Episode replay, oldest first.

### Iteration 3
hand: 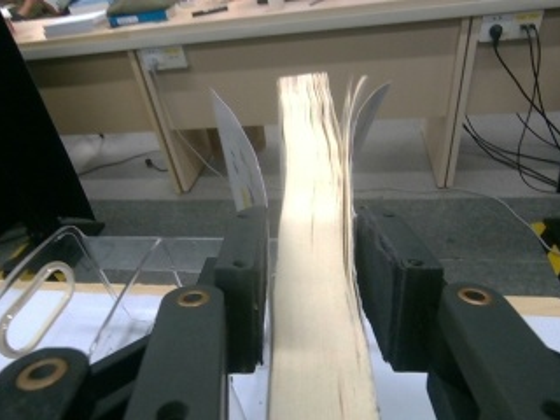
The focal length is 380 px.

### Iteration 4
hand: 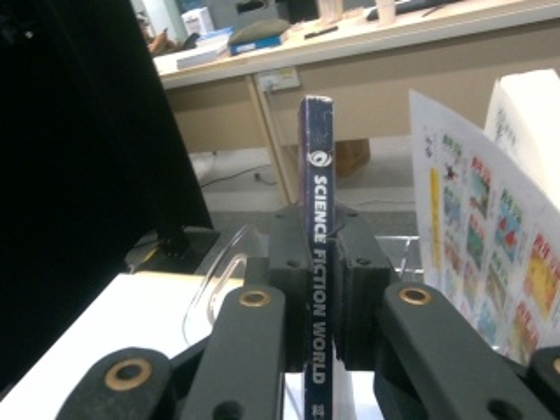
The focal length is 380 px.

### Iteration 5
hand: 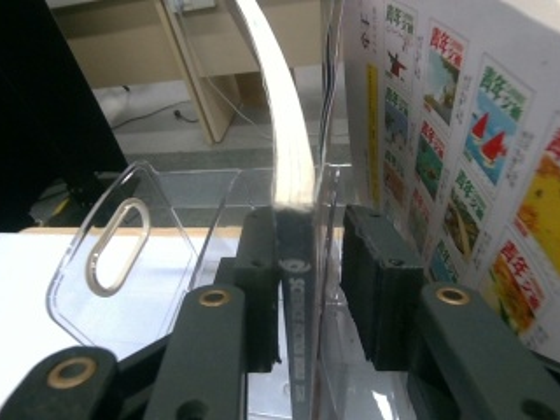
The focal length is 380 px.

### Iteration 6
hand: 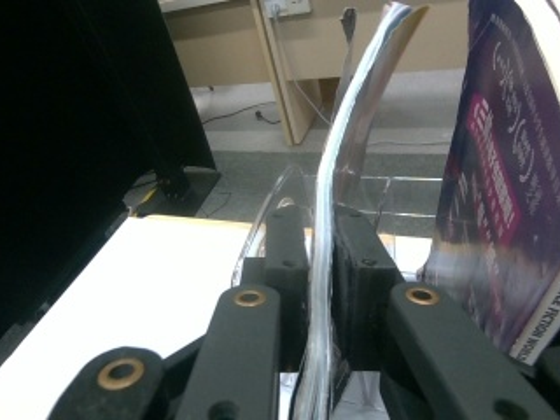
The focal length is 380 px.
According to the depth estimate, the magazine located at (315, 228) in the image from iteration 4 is 0.1 m from the camera.
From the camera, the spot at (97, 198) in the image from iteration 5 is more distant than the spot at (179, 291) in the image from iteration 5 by 1.2 m.
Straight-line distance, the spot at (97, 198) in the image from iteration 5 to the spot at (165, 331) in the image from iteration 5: 1.4 m.
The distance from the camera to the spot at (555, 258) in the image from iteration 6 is 0.1 m.
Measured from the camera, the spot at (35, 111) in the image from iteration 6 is 1.2 m away.
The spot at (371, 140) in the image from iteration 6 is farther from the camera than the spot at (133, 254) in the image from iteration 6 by 1.2 m.
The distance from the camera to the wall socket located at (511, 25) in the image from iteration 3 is 1.2 m.
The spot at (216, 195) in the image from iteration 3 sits 1.8 m from the camera.
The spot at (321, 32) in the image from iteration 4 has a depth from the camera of 1.6 m.
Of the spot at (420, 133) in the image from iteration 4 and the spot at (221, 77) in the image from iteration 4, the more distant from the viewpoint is the spot at (221, 77) in the image from iteration 4.
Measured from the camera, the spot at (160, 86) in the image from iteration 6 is 1.4 m away.
